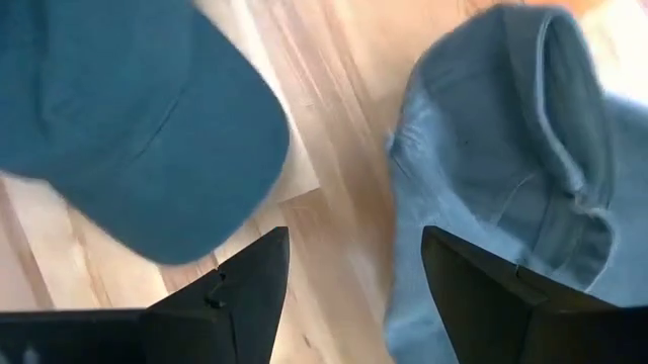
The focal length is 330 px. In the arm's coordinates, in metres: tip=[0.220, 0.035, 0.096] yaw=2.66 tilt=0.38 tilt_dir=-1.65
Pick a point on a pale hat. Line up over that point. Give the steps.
Pale hat: at (506, 152)
Going straight down, the gripper lands at: (372, 208)
Offset right in the image ~ 0.075 m
Offset up in the image ~ 0.034 m
Image right, in the arm's axes = (cos(yaw), sin(yaw)) = (cos(2.66), sin(2.66)) = (-0.886, 0.463)
Image up, in the arm's axes = (-sin(yaw), cos(yaw)) = (-0.463, -0.886)
Move = offset right * image right + offset up * image up = 0.075 * (-0.886, 0.463) + 0.034 * (-0.463, -0.886) = (-0.082, 0.005) m
Target = tip + move = (0.220, 0.035) + (-0.082, 0.005) = (0.138, 0.040) m
Distance to move = sqrt((-0.082)**2 + 0.005**2) = 0.082 m
Lined up already (within 0.02 m)? 0.082 >= 0.02, so no
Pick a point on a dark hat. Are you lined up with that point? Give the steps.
Dark hat: at (133, 111)
Going straight down, the gripper lands at: (372, 208)
Offset right in the image ~ -0.125 m
Offset up in the image ~ 0.054 m
Image right, in the arm's axes = (cos(yaw), sin(yaw)) = (cos(2.66), sin(2.66)) = (-0.886, 0.463)
Image up, in the arm's axes = (-sin(yaw), cos(yaw)) = (-0.463, -0.886)
Move = offset right * image right + offset up * image up = -0.125 * (-0.886, 0.463) + 0.054 * (-0.463, -0.886) = (0.086, -0.106) m
Target = tip + move = (0.220, 0.035) + (0.086, -0.106) = (0.306, -0.071) m
Distance to move = sqrt(0.086**2 + (-0.106)**2) = 0.136 m
Lined up (within 0.02 m)? 0.136 >= 0.02, so no
